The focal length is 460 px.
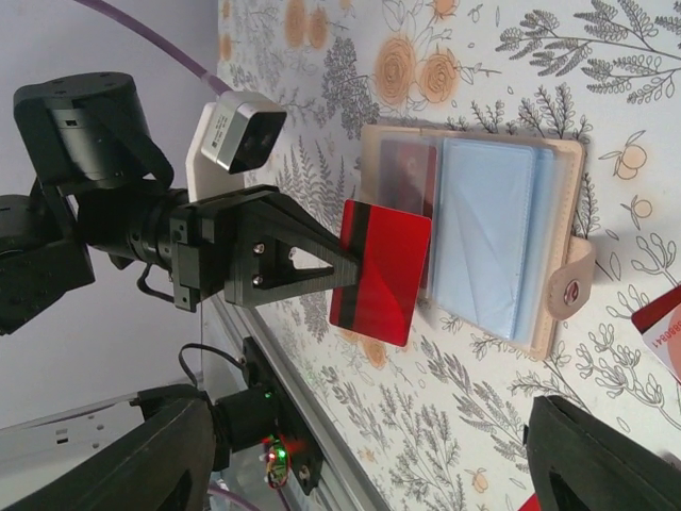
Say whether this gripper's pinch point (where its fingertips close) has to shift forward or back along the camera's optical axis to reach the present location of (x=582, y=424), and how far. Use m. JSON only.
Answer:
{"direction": "back", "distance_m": 0.020}

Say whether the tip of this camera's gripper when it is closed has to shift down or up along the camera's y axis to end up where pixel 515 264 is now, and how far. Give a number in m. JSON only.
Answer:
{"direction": "up", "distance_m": 0.030}

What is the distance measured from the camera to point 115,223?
317 mm

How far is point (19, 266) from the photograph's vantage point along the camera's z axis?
0.291 metres

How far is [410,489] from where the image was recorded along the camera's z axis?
0.337 m

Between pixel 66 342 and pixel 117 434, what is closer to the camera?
pixel 117 434

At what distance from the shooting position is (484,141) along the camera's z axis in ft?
0.729

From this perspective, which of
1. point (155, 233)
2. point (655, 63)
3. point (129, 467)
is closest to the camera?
point (129, 467)

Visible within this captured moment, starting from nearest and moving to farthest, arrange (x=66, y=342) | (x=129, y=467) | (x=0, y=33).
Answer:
(x=129, y=467) → (x=0, y=33) → (x=66, y=342)

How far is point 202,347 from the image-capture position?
737mm

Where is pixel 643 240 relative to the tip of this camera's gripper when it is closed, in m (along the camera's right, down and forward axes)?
(0.111, -0.041, 0.077)

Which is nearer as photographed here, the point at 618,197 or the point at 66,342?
the point at 618,197

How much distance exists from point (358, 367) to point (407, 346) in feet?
0.250

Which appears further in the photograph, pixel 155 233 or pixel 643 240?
pixel 155 233

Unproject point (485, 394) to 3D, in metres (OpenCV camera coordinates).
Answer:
(0.084, 0.080, 0.257)

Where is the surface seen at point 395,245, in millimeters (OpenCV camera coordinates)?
(32, -6, 267)

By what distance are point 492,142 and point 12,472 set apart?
1.447 ft

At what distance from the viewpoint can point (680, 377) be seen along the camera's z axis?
0.541ft

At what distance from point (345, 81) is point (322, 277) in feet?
0.490

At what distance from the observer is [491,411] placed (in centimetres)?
25.5

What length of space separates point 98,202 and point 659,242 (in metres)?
0.327

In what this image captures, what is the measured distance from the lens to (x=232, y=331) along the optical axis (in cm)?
66.4

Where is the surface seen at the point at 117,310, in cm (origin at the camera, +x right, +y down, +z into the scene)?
(-34.3, 8.5, 72.2)

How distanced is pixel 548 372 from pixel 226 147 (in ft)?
0.692

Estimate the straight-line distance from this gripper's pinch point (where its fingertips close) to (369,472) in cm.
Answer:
32.9

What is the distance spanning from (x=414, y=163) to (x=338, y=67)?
11.8 cm

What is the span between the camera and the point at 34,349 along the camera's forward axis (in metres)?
0.689
